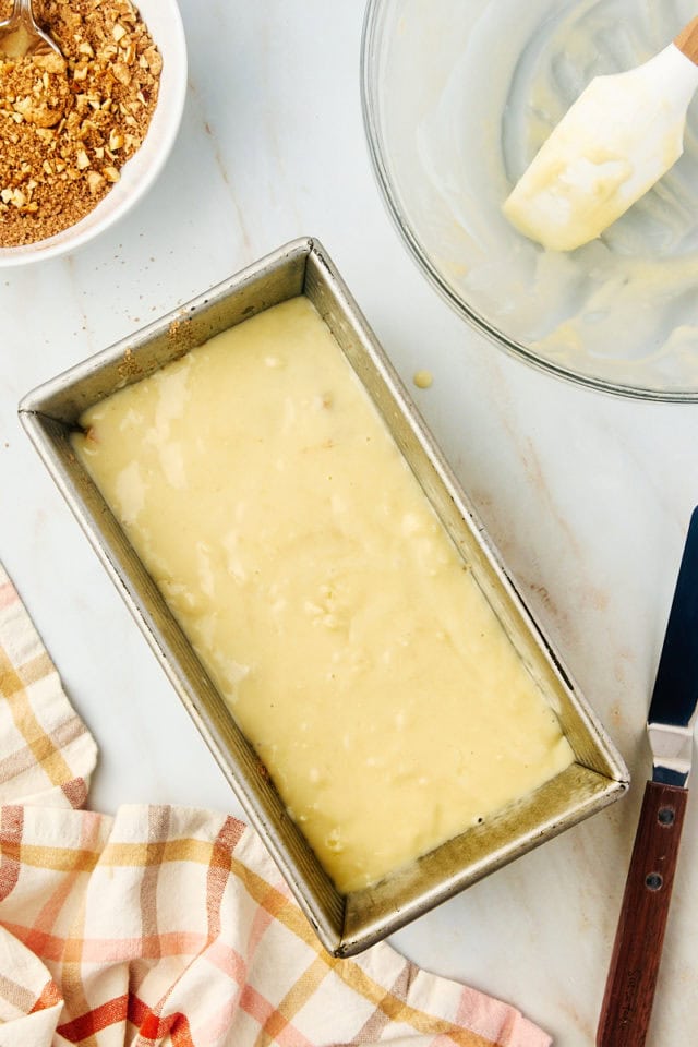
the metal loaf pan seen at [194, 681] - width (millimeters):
124
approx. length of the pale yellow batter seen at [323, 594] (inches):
8
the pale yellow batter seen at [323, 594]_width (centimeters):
10
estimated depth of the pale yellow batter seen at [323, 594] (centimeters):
56
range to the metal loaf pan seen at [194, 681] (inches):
21
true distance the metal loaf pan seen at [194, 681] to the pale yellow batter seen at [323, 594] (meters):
0.06
